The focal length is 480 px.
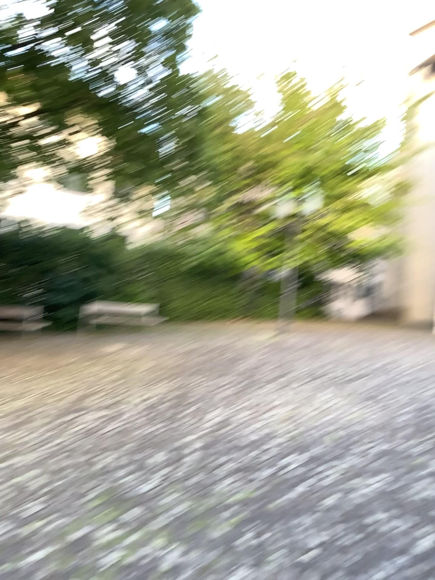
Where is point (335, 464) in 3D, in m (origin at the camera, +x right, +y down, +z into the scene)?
(0.87, 1.33, 3.54)

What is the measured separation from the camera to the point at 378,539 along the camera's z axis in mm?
2496

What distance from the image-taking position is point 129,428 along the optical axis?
171 inches

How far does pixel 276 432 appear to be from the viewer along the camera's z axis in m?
4.27

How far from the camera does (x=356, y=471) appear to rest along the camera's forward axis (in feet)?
11.2

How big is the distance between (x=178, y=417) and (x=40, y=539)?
2307 mm

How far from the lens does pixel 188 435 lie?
4.18m

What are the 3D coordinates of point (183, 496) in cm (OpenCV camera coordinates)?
(-20, 131, 297)

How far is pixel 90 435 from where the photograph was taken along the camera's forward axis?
4.13 m

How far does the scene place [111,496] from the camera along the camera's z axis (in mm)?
2973

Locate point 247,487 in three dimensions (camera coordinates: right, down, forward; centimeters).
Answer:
(20, 132, 311)

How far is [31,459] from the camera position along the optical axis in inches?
140

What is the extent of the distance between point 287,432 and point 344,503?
1371 mm

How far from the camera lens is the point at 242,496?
2980mm
